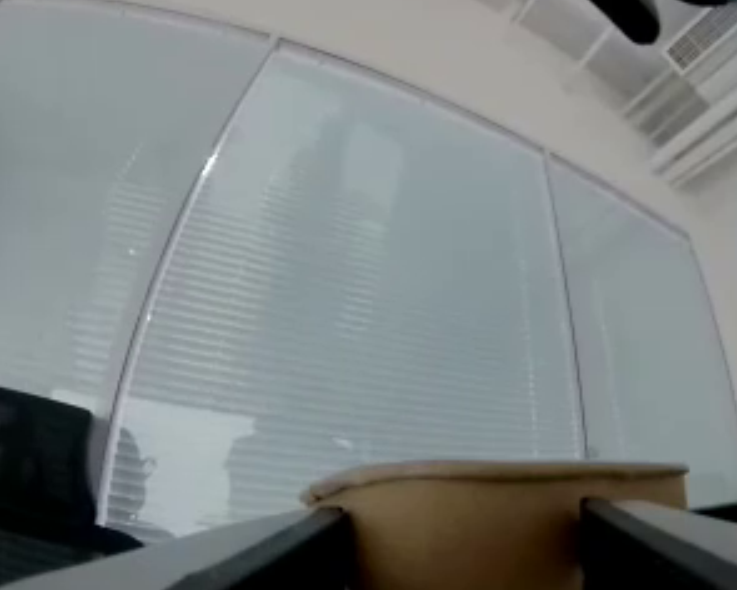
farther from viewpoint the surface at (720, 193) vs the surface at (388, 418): surface at (720, 193)
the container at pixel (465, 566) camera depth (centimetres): 7.2
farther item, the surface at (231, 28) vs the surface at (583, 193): surface at (583, 193)
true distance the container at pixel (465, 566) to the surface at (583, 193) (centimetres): 151.6
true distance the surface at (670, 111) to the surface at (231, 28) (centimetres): 224.1
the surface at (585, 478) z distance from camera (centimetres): 8.2
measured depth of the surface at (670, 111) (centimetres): 166.5
